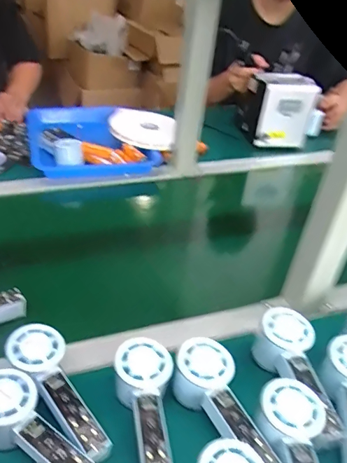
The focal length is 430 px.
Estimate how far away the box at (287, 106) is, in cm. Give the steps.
Endpoints: (287, 73), (287, 148)
True span ≈ 18.4 cm
Span in the image = 148 − 73 = 75 px
Distance = focal length × true span ÷ span in the image = 430 × 18.4 ÷ 75 = 105.5 cm
